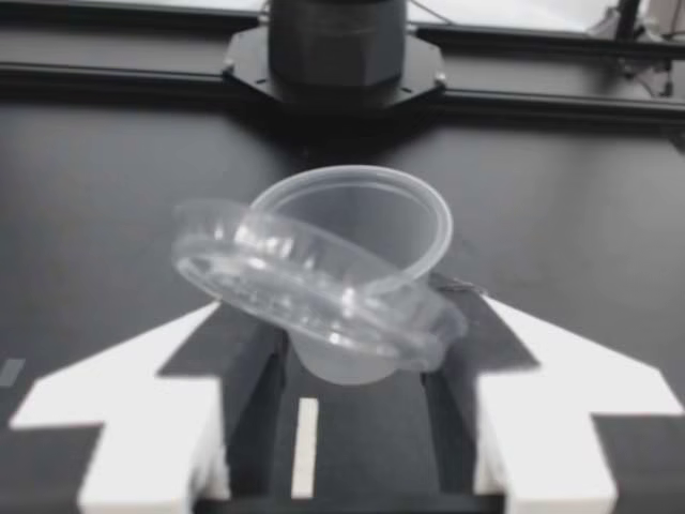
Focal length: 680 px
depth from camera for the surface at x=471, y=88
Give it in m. 0.620m.
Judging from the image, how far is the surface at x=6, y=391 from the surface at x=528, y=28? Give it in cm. 62.4cm.
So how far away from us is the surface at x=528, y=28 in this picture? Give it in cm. 74.4cm.
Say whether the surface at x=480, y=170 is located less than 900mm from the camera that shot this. Yes.
